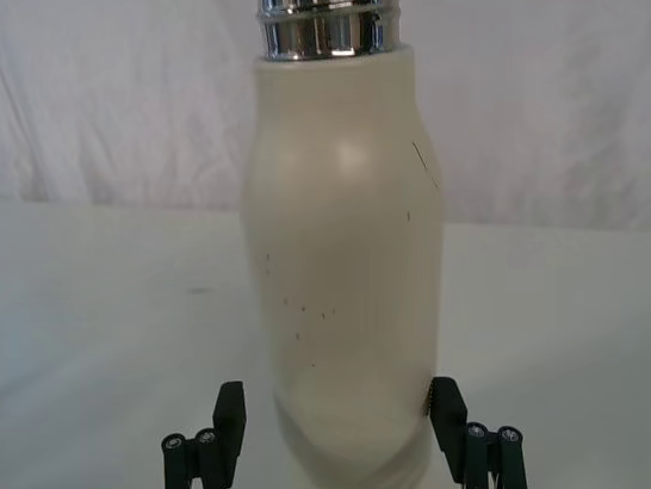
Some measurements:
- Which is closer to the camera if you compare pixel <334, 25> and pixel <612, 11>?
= pixel <334, 25>
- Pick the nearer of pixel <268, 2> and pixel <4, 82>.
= pixel <268, 2>
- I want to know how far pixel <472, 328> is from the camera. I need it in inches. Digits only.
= 13.1
